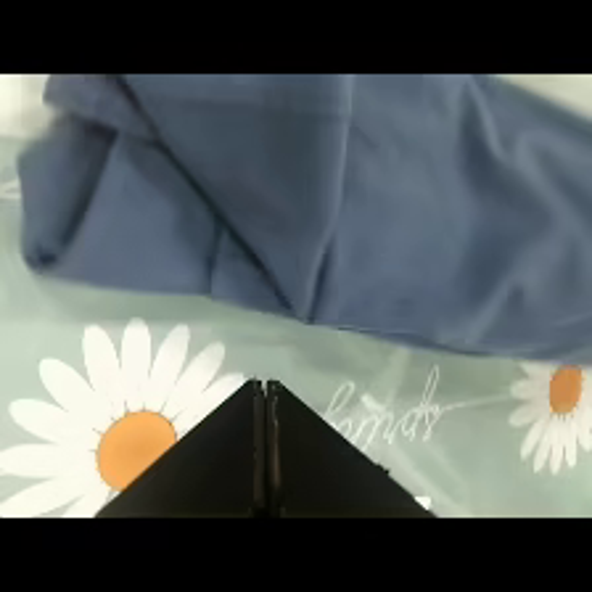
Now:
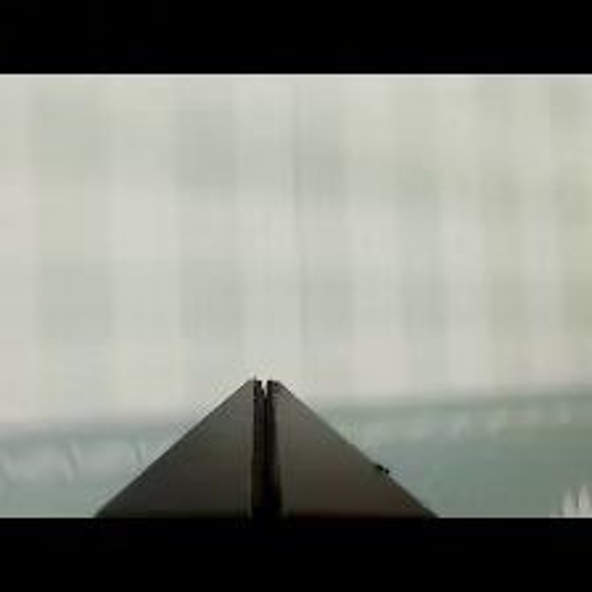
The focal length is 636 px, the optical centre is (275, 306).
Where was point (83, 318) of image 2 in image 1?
out of view
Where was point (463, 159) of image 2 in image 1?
out of view
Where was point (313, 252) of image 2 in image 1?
out of view
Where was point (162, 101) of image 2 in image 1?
out of view
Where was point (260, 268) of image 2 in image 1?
out of view
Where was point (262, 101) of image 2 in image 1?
out of view
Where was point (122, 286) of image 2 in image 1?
out of view
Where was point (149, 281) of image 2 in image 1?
out of view
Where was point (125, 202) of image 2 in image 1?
out of view
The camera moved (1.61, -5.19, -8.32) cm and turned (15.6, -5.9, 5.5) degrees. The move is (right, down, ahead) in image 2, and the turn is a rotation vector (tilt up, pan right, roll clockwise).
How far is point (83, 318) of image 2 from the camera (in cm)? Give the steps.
Match in image 1: out of view, so can't triangulate
Depth by eye ≈ 34.9 cm
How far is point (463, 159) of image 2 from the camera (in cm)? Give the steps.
Match in image 1: out of view, so can't triangulate
Depth by eye ≈ 47.6 cm
